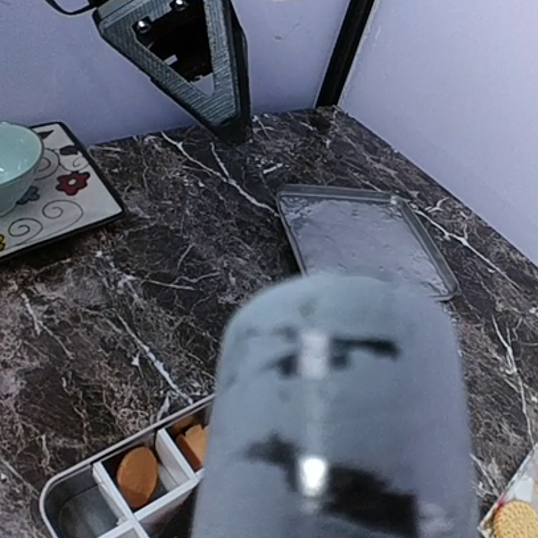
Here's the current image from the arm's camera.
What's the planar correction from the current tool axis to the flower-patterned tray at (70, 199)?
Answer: Left by 26.1 cm; down by 5.5 cm
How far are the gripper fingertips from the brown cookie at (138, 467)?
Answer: About 20.1 cm
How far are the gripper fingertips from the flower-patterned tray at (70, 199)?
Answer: About 43.2 cm
